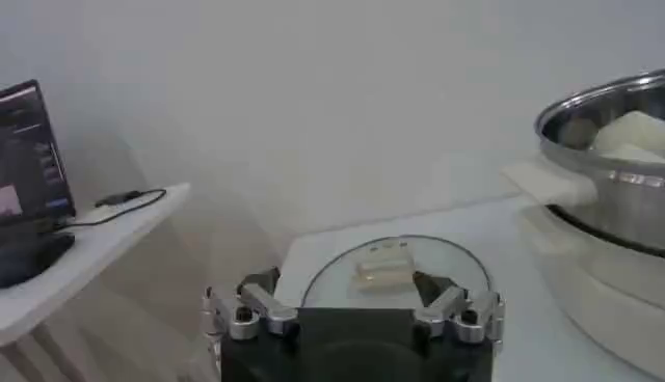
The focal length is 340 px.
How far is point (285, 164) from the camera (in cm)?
73.5
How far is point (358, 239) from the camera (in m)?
0.707
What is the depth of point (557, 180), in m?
0.299
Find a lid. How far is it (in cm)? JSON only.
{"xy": [366, 278], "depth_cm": 52.3}
